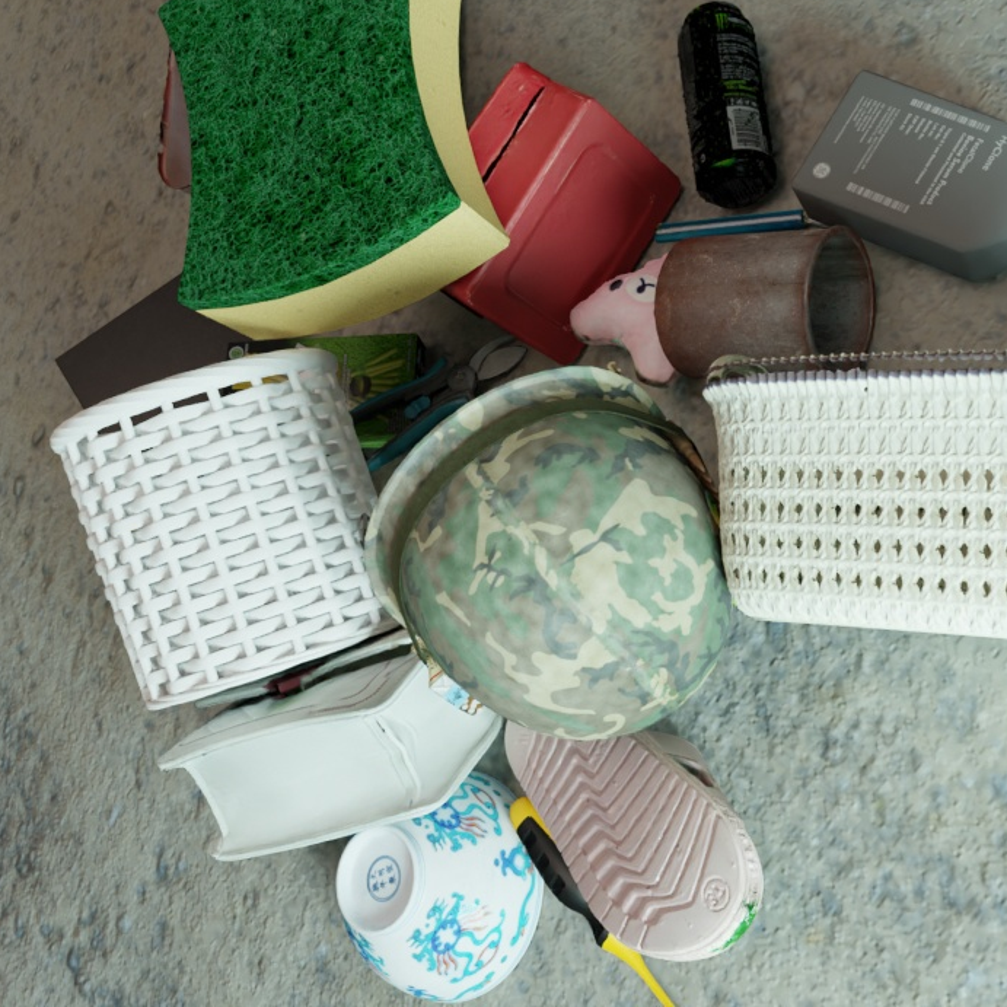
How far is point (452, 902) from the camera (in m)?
0.794
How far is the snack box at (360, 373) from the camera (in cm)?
99.5
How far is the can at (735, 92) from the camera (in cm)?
87.8
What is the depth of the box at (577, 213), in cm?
88.9
